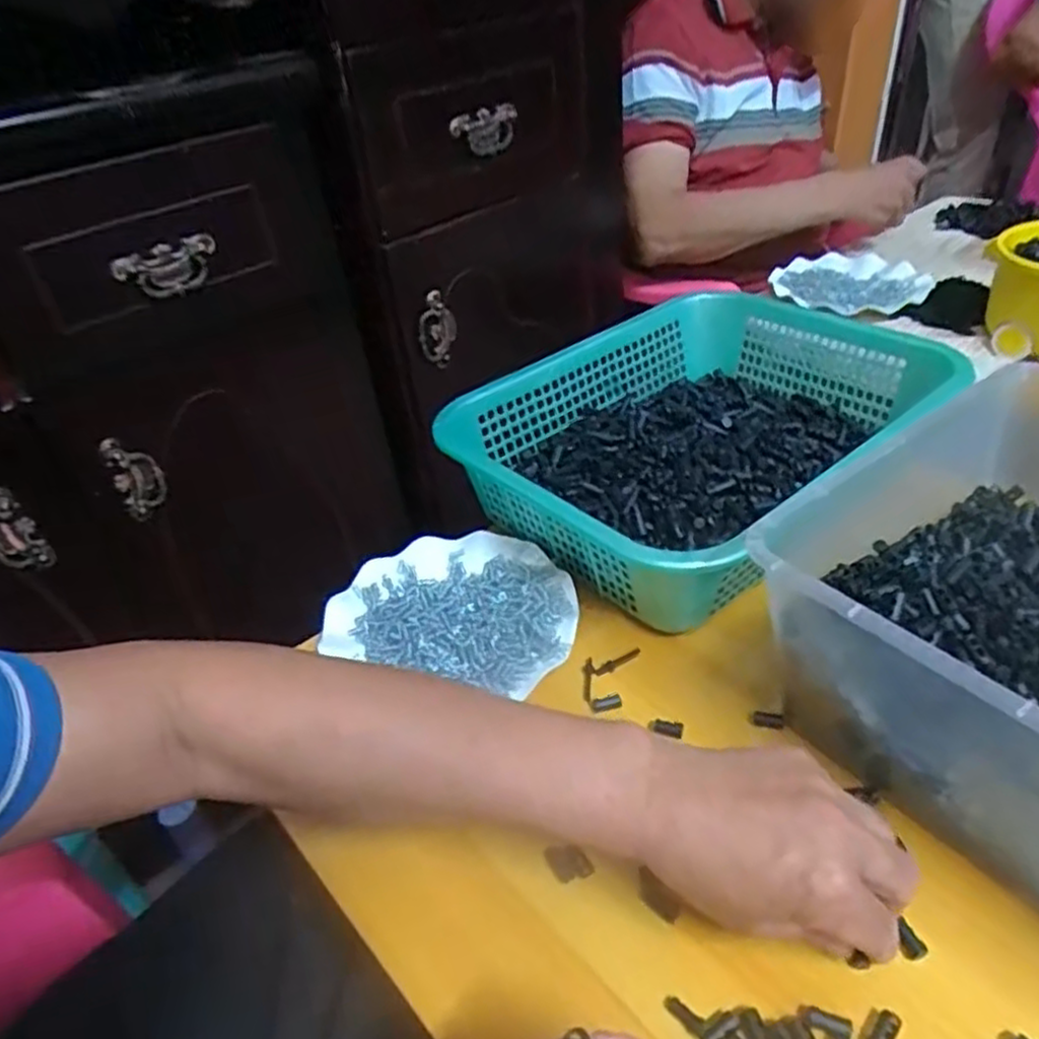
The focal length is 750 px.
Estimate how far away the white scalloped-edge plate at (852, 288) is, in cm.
97.8
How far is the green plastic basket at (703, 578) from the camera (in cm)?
65.3
